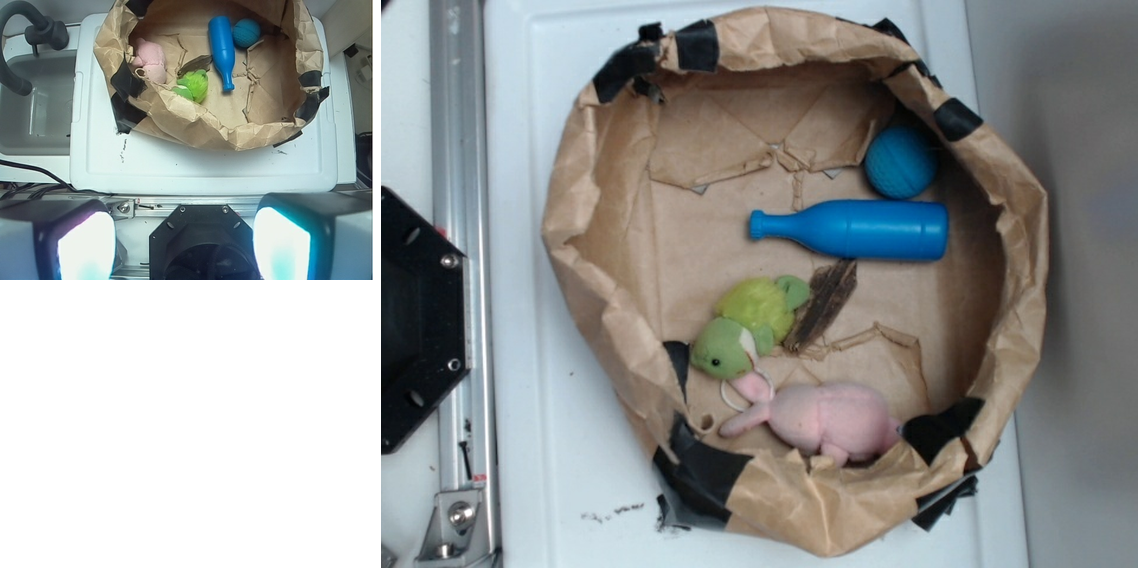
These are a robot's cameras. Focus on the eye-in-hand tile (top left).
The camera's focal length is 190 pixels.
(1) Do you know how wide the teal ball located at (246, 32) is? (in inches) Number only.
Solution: 1.6
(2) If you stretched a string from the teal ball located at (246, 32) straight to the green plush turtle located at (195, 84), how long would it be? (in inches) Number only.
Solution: 4.3
